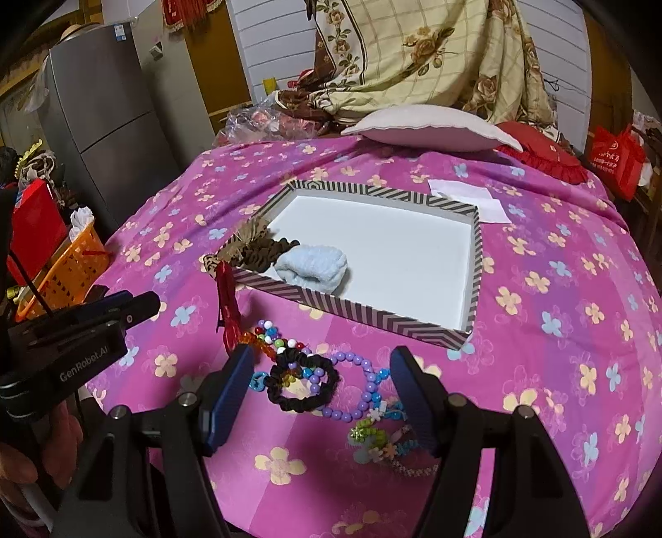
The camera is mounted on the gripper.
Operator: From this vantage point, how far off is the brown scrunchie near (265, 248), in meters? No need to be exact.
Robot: Roughly 0.34 meters.
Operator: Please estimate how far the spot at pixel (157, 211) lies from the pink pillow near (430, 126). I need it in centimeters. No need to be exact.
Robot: Roughly 73 centimeters.
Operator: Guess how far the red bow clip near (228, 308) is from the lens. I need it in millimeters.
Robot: Roughly 246 millimeters.
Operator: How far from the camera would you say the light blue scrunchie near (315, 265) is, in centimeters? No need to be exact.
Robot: Roughly 27 centimeters.
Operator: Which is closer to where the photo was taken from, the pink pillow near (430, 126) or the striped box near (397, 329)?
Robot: The striped box.
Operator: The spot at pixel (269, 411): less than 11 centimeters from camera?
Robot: Nope.
